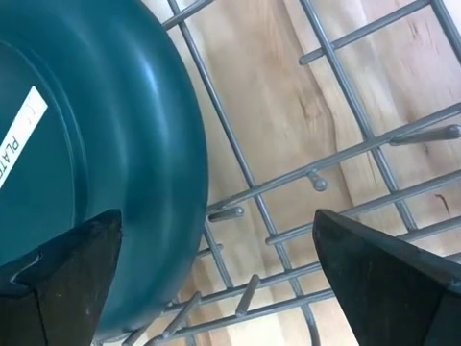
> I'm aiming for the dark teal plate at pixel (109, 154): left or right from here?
left
